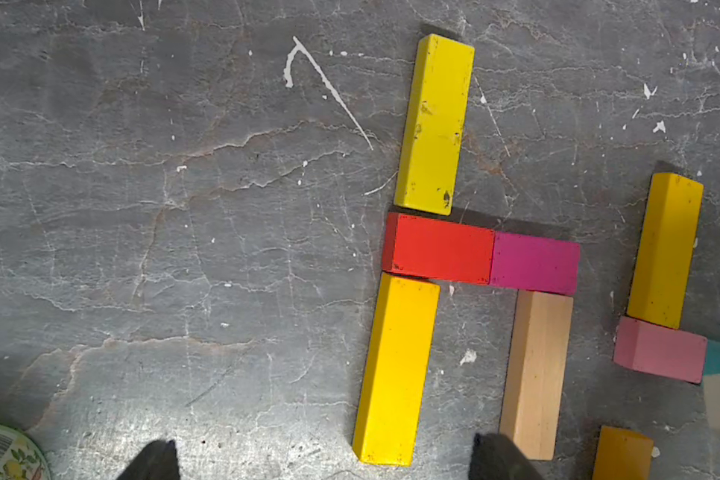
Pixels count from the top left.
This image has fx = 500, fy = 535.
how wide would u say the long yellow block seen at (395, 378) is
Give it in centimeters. 3.3
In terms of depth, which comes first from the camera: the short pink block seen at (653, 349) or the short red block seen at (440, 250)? short red block
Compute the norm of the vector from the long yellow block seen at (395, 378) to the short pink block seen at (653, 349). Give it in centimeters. 17.6
